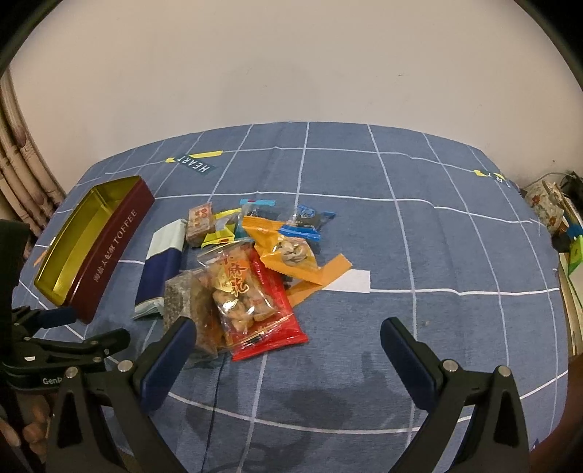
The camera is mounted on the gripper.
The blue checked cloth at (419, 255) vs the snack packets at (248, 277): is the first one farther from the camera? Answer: Yep.
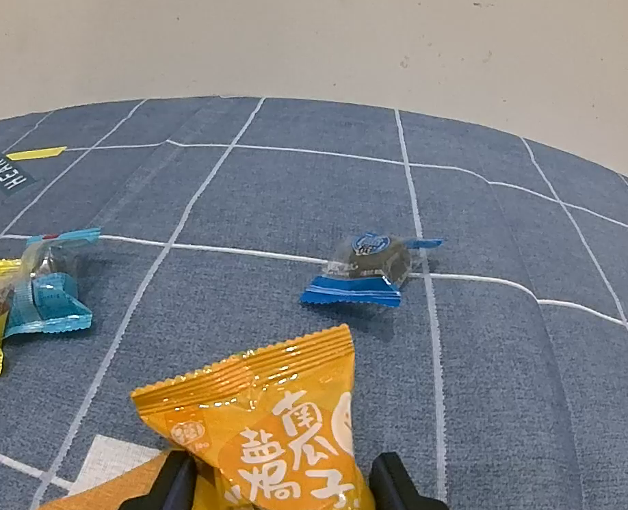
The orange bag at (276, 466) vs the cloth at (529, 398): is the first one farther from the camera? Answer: Nope.
